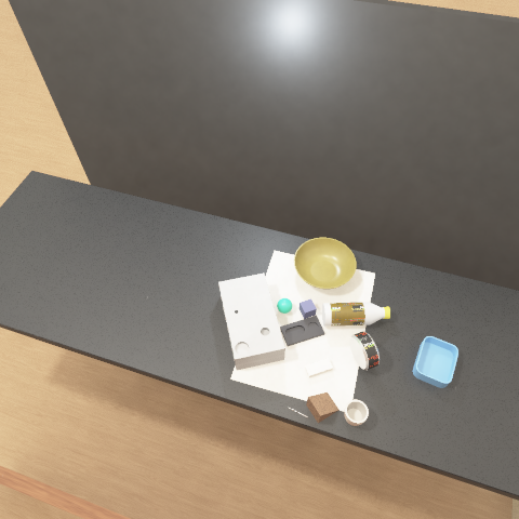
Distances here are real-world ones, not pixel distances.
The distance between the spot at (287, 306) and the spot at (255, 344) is 144 millimetres.
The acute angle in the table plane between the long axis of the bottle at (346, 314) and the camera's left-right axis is 2 deg.
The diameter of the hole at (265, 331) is 22 millimetres.
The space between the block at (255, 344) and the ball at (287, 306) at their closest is 15 millimetres.
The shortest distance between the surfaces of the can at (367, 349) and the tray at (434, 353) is 87 millimetres.
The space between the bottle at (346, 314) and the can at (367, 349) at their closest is 33 millimetres.
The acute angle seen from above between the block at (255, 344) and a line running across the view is 77 deg.
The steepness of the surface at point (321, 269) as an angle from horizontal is 0 deg.
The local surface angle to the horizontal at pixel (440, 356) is 0 deg.
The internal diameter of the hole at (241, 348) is 33 millimetres.
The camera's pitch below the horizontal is 55 deg.
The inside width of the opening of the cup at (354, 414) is 42 millimetres.
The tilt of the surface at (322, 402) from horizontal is 44 deg.
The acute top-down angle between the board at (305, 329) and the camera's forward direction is 73 deg.
